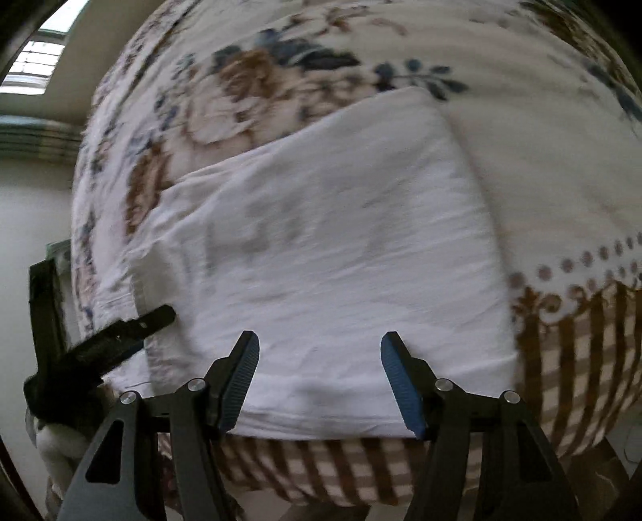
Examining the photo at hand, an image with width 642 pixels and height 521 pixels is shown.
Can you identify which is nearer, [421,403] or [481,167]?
[421,403]

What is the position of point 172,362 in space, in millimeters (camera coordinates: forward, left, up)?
(203, 149, -92)

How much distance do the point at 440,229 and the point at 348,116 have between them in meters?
0.092

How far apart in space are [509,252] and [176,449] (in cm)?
17.3

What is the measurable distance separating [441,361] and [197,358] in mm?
198

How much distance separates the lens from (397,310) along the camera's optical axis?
5.32 inches

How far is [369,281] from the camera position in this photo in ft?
0.469

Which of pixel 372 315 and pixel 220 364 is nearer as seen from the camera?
pixel 220 364

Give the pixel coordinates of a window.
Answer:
[36, 68]

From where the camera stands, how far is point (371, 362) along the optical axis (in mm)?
137

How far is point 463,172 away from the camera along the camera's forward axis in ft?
0.389

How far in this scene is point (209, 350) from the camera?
191 mm

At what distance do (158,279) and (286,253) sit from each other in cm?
15.7

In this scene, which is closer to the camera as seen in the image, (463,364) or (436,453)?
(436,453)

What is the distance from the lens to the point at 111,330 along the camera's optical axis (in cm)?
15.3

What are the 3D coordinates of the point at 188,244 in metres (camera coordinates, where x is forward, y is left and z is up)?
(0.196, 0.117, 0.023)

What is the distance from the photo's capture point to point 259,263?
17.1 cm

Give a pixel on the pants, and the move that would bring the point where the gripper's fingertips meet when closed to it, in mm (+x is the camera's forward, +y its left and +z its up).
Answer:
(321, 249), offset (23, 1, 50)

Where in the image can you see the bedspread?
[542,140]

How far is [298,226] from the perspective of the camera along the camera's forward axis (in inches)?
6.12
